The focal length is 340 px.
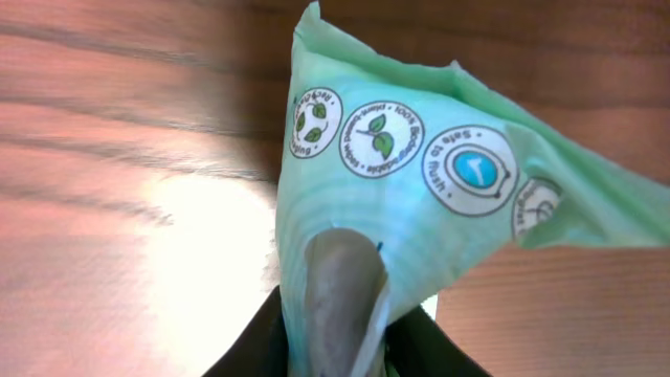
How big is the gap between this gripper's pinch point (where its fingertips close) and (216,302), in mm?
50

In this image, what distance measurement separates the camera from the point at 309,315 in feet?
0.23

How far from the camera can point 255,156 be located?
0.343ft

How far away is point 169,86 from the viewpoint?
0.09 m

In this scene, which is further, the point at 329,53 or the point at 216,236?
the point at 216,236

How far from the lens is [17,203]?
0.10m

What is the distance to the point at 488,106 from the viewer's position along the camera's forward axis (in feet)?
0.31

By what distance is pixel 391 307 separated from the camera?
7.2 cm

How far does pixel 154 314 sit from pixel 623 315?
0.20 m

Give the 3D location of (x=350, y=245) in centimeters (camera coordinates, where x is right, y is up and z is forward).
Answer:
(0.4, -1.3, 7.6)

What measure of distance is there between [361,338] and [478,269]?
0.262 feet

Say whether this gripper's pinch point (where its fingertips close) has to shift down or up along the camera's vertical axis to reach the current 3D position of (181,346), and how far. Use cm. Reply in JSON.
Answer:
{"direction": "down", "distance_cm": 2.5}

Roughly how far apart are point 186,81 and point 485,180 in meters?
0.08

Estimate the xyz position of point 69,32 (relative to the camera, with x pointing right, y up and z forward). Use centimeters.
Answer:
(-6.7, 4.0, 8.6)

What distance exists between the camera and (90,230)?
10.6cm

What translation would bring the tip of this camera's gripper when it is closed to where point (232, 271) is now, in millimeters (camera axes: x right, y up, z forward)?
(-34, 5, 24)

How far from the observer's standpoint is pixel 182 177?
10.4 cm

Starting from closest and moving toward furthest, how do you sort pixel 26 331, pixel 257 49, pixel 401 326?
pixel 401 326 → pixel 257 49 → pixel 26 331

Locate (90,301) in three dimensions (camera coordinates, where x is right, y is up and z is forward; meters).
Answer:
(-0.083, -0.039, 0.115)

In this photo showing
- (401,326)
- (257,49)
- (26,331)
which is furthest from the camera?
(26,331)

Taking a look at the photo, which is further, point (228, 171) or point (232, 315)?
point (232, 315)

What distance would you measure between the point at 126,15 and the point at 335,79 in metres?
0.06

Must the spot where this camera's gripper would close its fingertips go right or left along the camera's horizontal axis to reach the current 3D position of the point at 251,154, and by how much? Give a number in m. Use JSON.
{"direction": "left", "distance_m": 0.024}

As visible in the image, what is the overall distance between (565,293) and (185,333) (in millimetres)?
155

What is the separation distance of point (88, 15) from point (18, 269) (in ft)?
0.27

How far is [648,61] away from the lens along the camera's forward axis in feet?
0.36

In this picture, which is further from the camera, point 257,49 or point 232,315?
point 232,315
